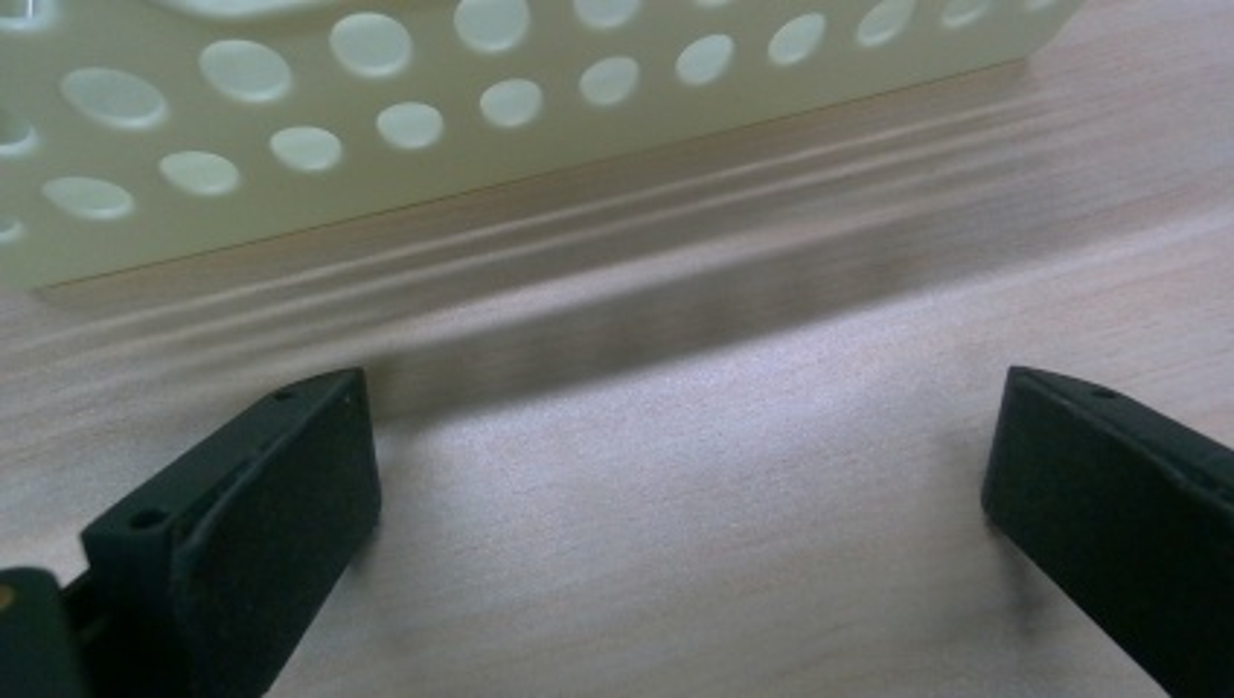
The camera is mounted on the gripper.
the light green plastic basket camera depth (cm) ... 7.7
